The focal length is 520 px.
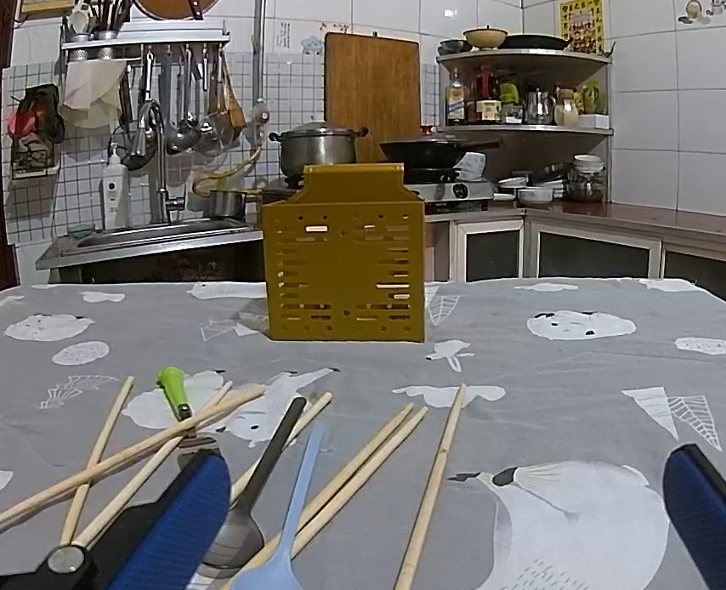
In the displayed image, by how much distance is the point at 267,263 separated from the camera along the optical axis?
491 mm

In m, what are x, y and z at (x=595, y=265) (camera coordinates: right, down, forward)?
(0.721, -0.093, 1.520)

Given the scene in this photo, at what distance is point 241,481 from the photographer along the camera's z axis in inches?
10.55

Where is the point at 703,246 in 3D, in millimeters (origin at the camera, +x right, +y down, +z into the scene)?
(879, -128, 1154)

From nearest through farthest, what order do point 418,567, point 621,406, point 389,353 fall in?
point 418,567 < point 621,406 < point 389,353

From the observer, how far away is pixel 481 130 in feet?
7.00

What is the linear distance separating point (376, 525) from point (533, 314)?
14.13 inches

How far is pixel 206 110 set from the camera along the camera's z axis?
1687 mm

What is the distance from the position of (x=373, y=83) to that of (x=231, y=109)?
0.60m

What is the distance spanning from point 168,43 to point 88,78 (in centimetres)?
31.2

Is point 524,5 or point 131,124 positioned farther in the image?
point 524,5

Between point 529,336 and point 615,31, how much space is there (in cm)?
200.0

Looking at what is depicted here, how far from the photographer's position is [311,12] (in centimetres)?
181.1

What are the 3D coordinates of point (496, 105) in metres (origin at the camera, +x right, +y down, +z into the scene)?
(0.538, -0.790, 2.028)

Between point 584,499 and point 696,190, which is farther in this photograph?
point 696,190

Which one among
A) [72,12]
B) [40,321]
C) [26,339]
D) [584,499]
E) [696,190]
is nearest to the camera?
[584,499]

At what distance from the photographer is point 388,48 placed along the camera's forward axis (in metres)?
1.97

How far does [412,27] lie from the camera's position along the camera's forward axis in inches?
79.83

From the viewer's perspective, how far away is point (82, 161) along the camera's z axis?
1.56 m

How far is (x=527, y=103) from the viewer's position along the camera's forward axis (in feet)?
6.52

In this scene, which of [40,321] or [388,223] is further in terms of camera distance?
[40,321]

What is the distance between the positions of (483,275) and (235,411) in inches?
57.30

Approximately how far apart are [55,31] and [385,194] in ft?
5.25
